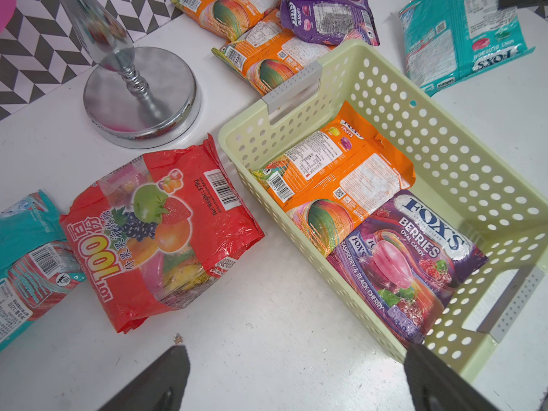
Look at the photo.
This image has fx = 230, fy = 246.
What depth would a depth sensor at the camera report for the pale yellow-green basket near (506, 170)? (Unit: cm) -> 22.0 cm
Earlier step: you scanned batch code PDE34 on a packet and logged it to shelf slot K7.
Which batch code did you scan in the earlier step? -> PDE34
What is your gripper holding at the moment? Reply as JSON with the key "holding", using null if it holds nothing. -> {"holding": null}
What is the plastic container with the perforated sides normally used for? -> storing or carrying items
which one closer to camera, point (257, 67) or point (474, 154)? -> point (474, 154)
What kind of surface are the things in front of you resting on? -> a white tabletop
